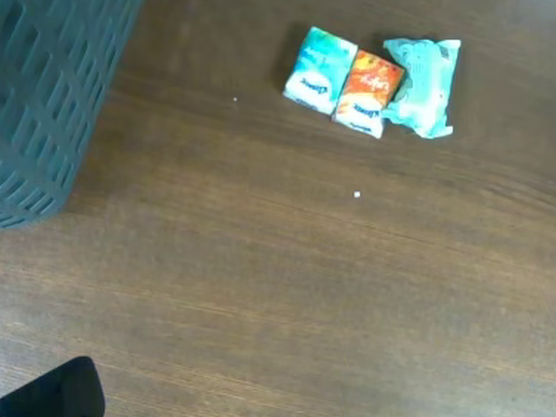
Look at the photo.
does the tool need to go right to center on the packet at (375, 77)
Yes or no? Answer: yes
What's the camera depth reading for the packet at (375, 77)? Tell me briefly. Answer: Seen from the camera, the packet at (375, 77) lies at a depth of 18.4 inches.
